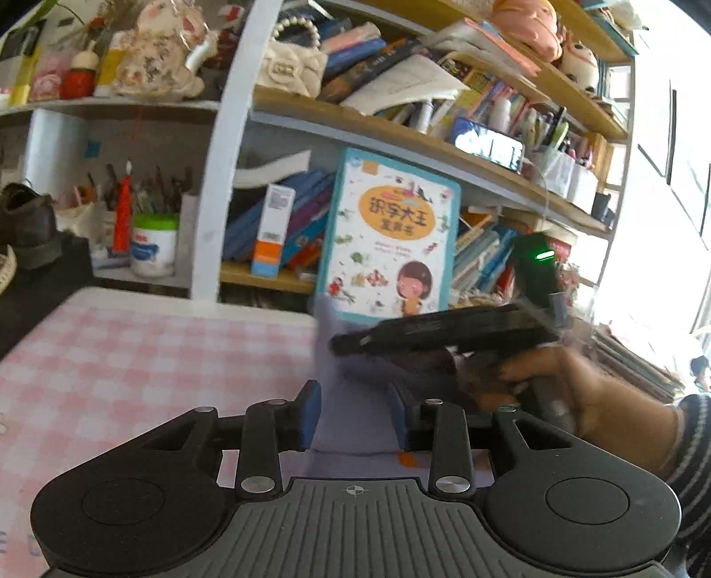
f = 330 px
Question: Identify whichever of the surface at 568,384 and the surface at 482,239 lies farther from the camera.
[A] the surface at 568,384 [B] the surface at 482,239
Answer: B

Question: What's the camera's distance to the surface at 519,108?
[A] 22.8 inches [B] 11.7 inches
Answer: A

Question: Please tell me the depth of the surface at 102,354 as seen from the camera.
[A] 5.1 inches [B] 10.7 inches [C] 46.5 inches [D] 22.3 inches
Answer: B

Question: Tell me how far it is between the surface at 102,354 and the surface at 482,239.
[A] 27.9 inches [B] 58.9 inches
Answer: A

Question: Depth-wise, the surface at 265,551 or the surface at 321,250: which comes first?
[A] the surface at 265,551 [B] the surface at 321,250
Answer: A

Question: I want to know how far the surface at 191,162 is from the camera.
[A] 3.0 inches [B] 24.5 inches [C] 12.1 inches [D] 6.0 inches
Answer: B

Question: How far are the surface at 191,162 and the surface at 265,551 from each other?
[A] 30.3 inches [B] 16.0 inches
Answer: A

